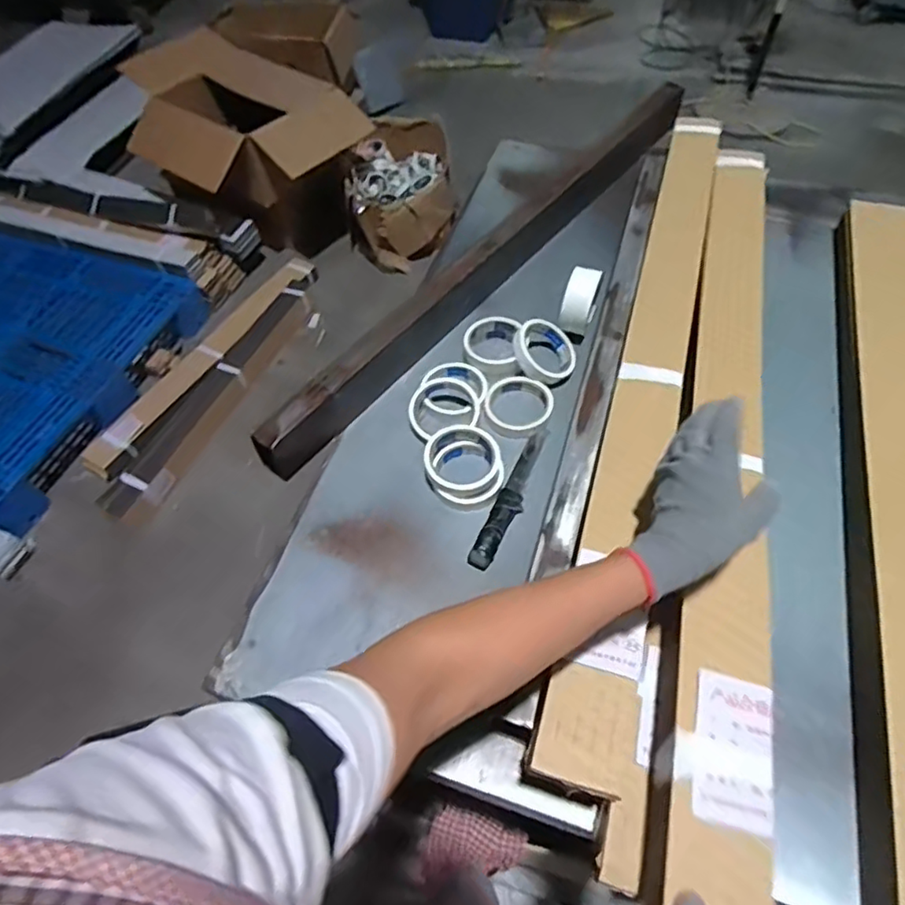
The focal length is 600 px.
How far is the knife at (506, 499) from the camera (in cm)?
72.7
